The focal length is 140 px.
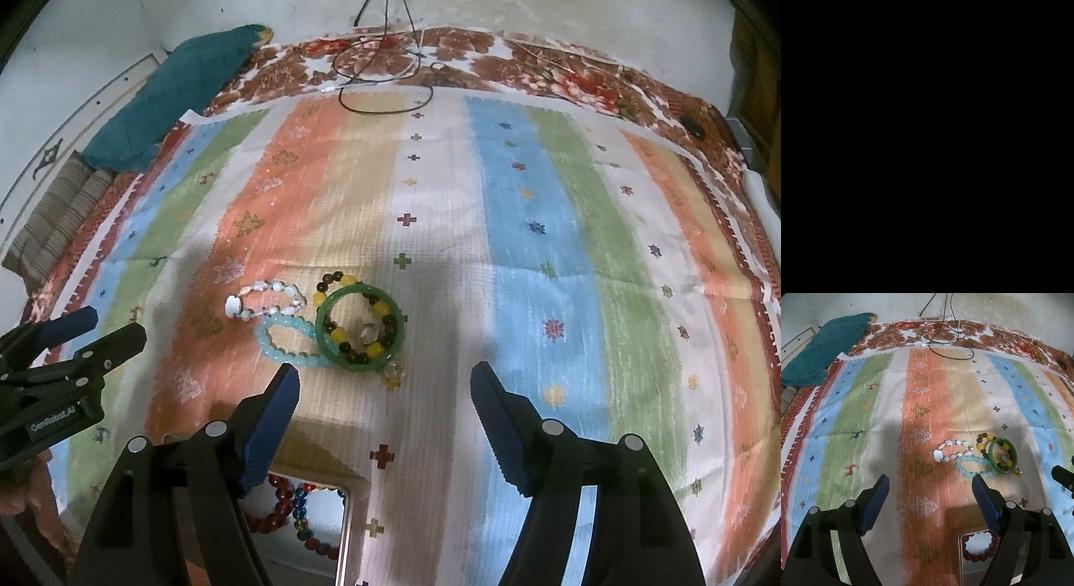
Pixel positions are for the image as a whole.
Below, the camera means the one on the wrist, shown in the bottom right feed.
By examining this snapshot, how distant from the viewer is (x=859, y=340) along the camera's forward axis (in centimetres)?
53.2

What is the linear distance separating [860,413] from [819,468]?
6.33 inches

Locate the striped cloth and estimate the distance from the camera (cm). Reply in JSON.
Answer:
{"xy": [856, 406], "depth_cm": 31.4}

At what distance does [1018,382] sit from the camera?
376 millimetres

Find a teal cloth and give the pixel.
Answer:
[822, 351]

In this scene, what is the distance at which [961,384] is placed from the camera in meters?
0.350

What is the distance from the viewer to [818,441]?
0.265m

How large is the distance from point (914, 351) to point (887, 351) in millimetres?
121

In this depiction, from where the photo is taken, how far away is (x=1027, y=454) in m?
0.241

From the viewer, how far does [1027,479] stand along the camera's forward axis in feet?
0.706

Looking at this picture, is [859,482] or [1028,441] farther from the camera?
[1028,441]

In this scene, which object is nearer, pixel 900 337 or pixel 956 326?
pixel 900 337

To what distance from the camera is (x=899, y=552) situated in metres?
0.153

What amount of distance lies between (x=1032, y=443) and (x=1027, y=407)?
0.127m

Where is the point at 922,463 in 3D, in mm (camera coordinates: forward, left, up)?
(238, 10, -41)

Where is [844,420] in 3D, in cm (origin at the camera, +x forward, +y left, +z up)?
(29.2, 20.2, 4.7)

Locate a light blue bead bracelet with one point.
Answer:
(974,466)

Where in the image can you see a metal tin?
[960,563]

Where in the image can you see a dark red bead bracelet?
[975, 555]

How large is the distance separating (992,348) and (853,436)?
0.679m

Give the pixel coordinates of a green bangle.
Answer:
(1003, 455)

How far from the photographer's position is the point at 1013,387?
1.168 feet

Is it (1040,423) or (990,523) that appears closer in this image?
(990,523)
